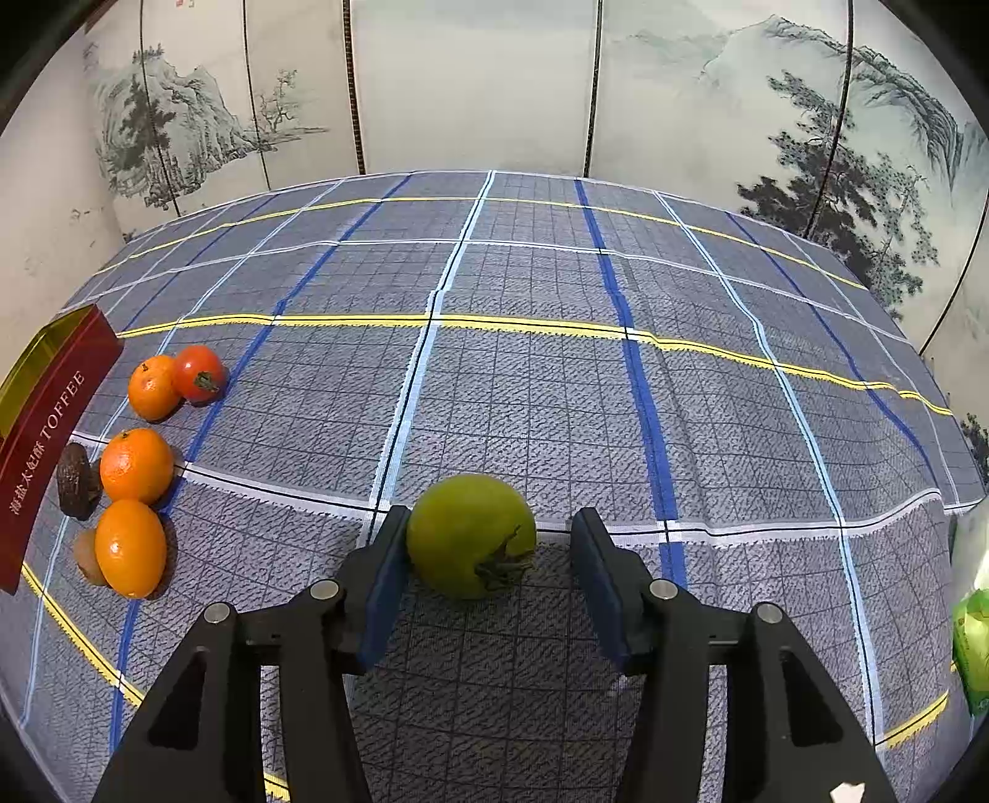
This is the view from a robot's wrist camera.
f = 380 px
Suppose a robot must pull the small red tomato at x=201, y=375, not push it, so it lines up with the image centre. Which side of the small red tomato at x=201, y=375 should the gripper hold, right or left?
right
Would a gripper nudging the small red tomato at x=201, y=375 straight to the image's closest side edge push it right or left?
left
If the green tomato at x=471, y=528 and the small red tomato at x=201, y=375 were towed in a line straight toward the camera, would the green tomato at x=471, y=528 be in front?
yes
